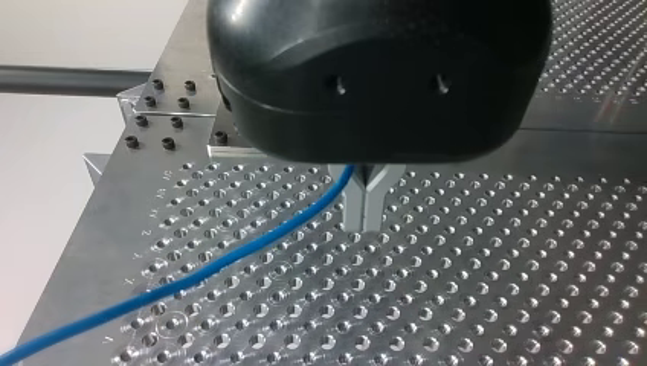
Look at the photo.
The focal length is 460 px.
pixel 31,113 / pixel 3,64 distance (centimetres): 9.6
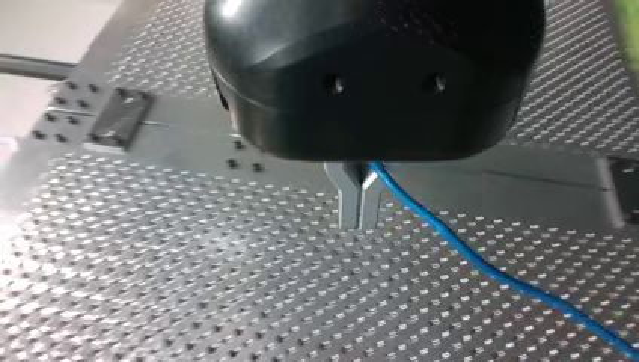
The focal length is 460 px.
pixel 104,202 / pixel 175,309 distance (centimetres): 15.8
